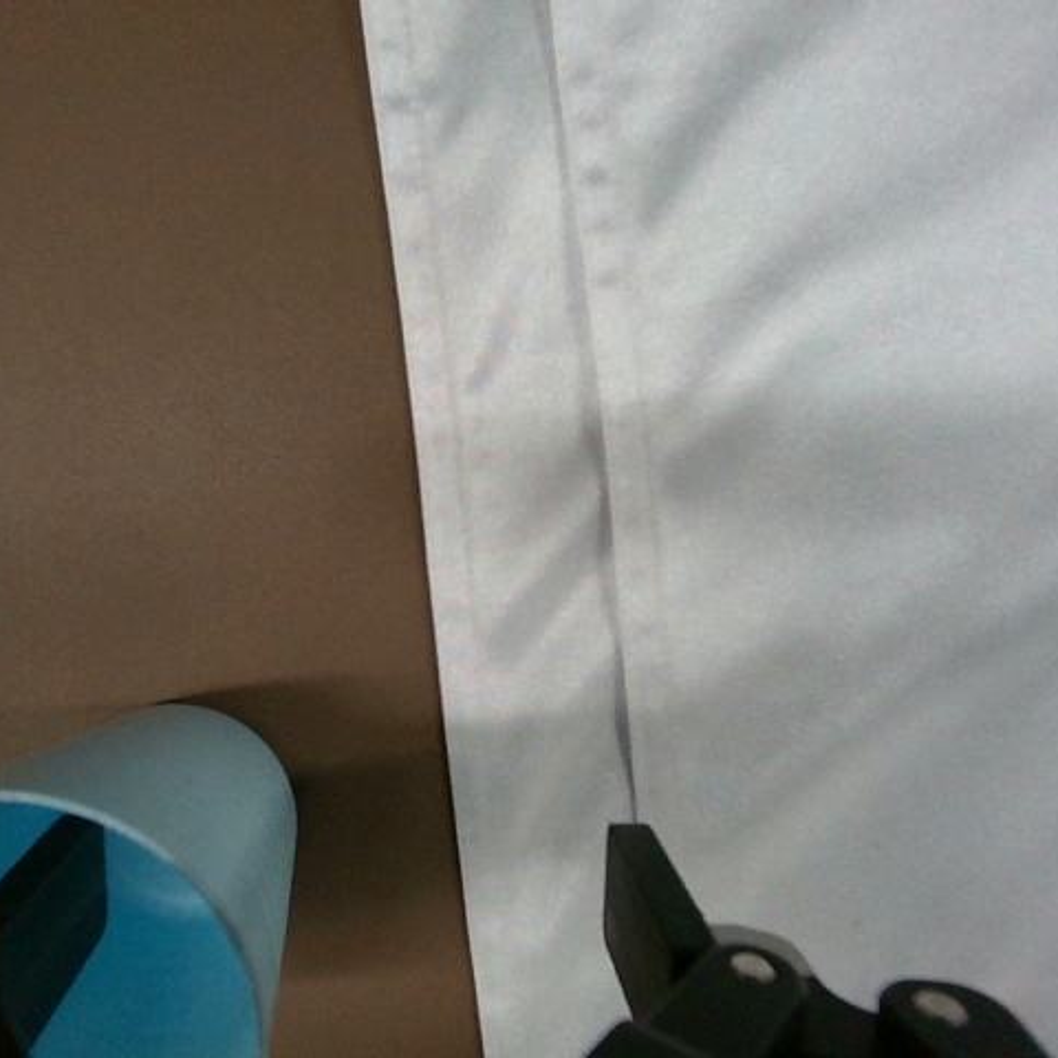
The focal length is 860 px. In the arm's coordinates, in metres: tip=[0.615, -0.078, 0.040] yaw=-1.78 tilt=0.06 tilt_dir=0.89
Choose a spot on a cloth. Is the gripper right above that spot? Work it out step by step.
Cloth: pixel (752, 270)
Spot straight below the gripper: (377, 781)
Offset right in the picture ≈ 0.087 m
Offset up in the picture ≈ 0.120 m
Picture right, in the arm's axes = (cos(yaw), sin(yaw)) = (cos(-1.78), sin(-1.78)) = (-0.208, -0.978)
Picture up, in the arm's axes = (-sin(yaw), cos(yaw)) = (0.978, -0.208)
Move = offset right * picture right + offset up * picture up = 0.087 * (-0.208, -0.978) + 0.120 * (0.978, -0.208) = (0.099, -0.110) m
Goal = tip + move = (0.615, -0.078) + (0.099, -0.110) = (0.714, -0.188) m
Length of the move = sqrt(0.099^2 + (-0.110)^2) = 0.148 m
Lined up (within 0.02 m)? 0.148 >= 0.02, so no
